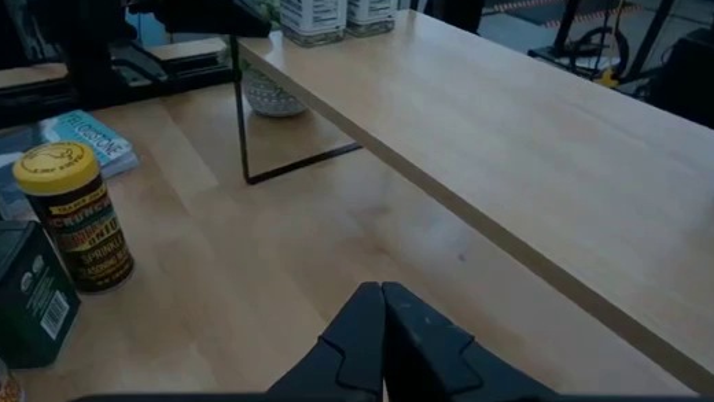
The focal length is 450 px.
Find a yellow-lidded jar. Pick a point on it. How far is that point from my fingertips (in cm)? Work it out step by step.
Where the fingertips would meet: pixel (383, 299), depth ≈ 10.9 cm
Yellow-lidded jar: pixel (55, 170), depth ≈ 27.9 cm
Forward = object depth - fingertip depth = 27.9 - 10.9 = 17.0 cm
Right of the fingertips ≈ -18.9 cm
Down from the fingertips ≈ -5.2 cm
Distance = √(forward² + right² + down²) = √(17.0² + (-18.9)² + (-5.2)²) = 25.9 cm
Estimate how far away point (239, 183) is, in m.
0.462
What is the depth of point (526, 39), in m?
3.200
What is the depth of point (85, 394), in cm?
28.2
